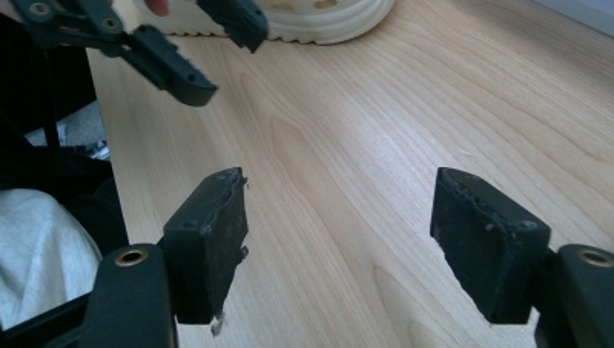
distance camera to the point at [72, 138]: 1312mm
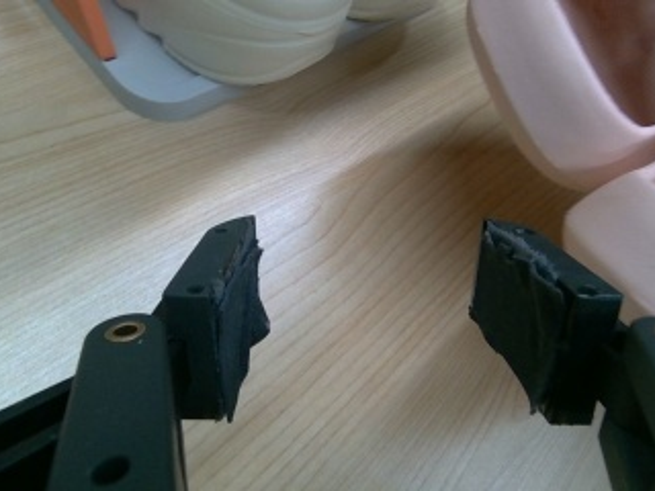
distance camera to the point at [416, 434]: 177mm
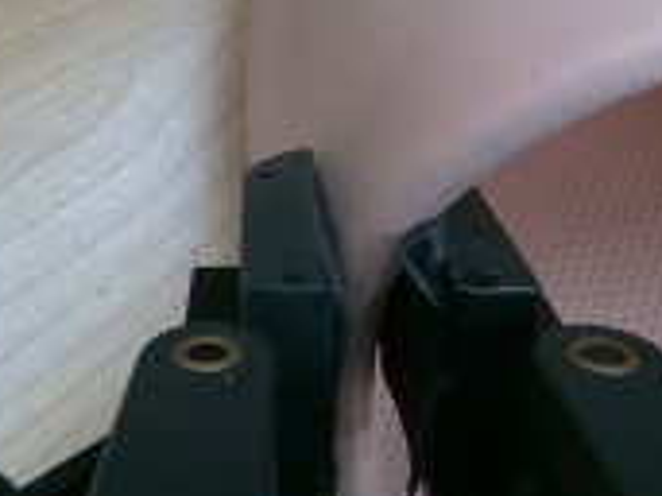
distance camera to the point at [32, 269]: 148mm
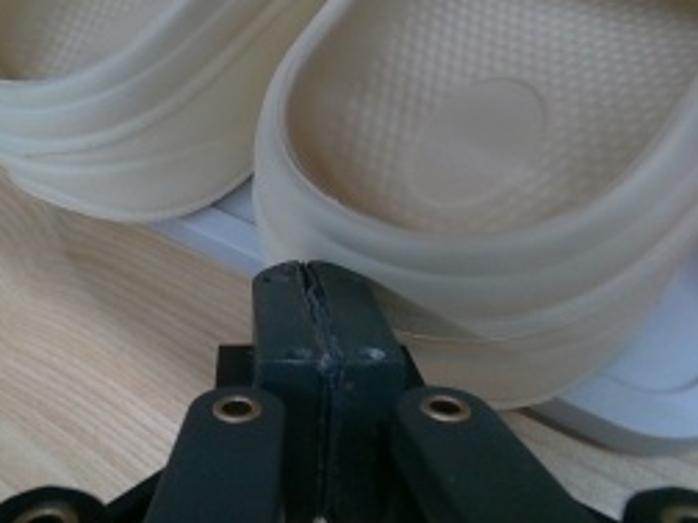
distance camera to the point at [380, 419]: 79mm
